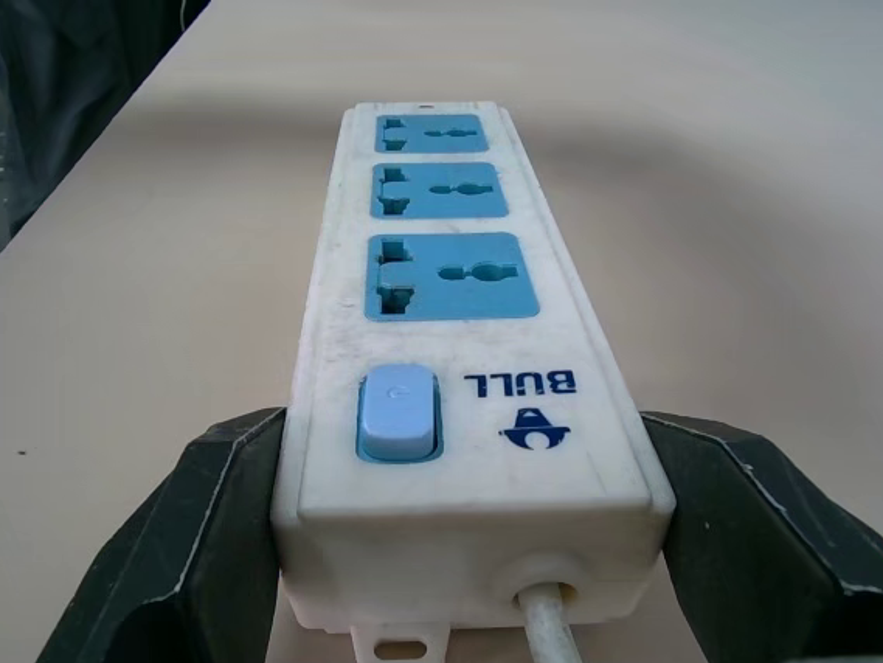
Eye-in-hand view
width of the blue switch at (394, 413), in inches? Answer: 0.5 in
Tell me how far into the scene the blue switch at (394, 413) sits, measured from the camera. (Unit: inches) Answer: 3.4 in
